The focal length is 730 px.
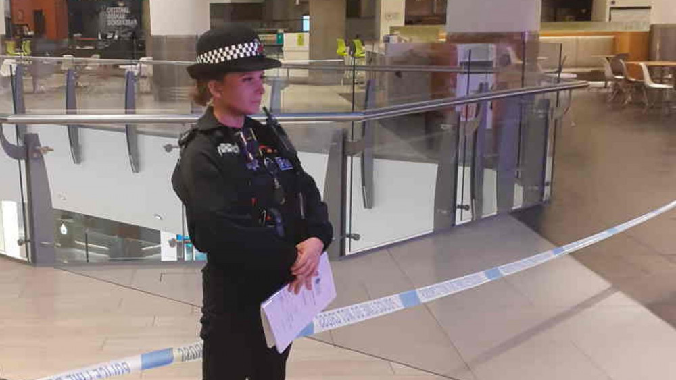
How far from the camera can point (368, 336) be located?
3.31 m

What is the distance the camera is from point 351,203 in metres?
4.67

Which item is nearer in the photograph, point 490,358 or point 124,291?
point 490,358

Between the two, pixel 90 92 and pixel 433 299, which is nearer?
pixel 433 299

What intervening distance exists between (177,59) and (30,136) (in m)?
8.33

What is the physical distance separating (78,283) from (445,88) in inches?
200

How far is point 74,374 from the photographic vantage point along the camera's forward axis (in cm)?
225

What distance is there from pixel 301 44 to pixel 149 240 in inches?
578

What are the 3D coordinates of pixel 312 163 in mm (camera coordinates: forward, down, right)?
(4824, -174, -167)

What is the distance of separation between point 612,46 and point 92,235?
48.8ft

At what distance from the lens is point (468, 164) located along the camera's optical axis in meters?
5.51

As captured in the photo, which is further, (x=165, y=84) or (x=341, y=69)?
(x=165, y=84)

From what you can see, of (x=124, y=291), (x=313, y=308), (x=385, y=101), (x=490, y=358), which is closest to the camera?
(x=313, y=308)

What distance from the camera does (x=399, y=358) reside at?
3.11 metres

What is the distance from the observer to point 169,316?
11.5 feet

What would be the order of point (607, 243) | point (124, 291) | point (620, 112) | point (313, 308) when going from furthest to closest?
point (620, 112), point (607, 243), point (124, 291), point (313, 308)

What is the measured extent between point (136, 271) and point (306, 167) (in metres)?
1.35

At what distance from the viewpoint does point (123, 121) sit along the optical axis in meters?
4.11

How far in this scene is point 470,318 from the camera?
139 inches

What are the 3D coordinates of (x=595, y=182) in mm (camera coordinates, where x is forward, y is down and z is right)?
(6742, -69, 2374)

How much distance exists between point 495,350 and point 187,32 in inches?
397

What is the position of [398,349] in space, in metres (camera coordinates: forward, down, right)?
(3.19, 0.70, 0.26)

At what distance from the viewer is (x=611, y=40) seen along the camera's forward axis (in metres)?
17.3
